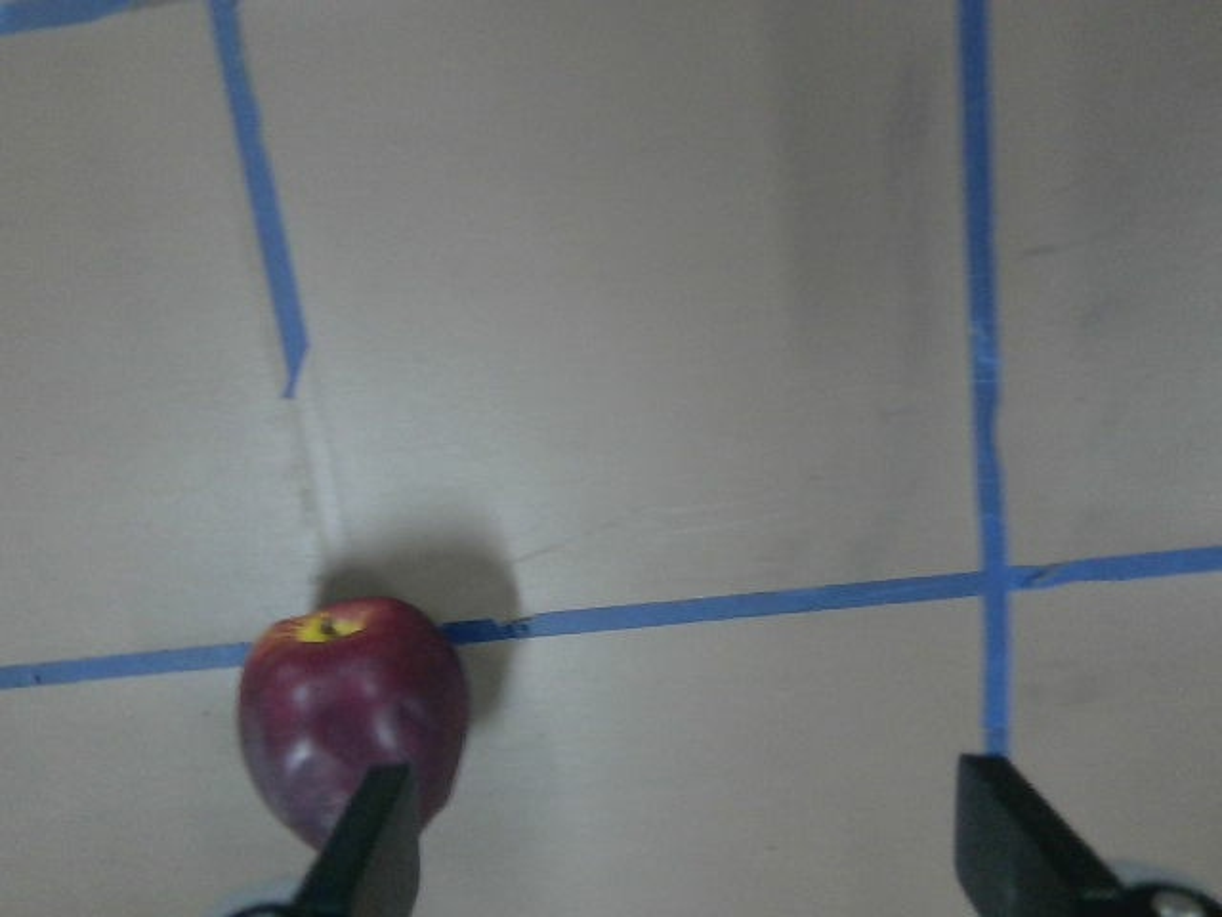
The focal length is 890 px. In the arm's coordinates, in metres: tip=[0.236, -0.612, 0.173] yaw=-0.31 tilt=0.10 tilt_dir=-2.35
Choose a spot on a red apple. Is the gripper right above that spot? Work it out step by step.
Red apple: pixel (354, 686)
Spot straight below the gripper: (667, 522)
Gap right in the picture ≈ -0.104 m
Gap up in the picture ≈ -0.042 m
Picture right, in the arm's axes = (cos(yaw), sin(yaw)) = (cos(-0.31), sin(-0.31)) = (0.952, -0.305)
Picture up, in the arm's axes = (-sin(yaw), cos(yaw)) = (0.305, 0.952)
Move = gap right × picture right + gap up × picture up = -0.104 × (0.952, -0.305) + (-0.042) × (0.305, 0.952) = (-0.112, -0.008) m
Target = tip + move = (0.236, -0.612) + (-0.112, -0.008) = (0.124, -0.620) m
Length of the move = √((-0.112)² + (-0.008)²) = 0.112 m
Lined up (within 0.02 m)? 0.112 ≥ 0.02, so no
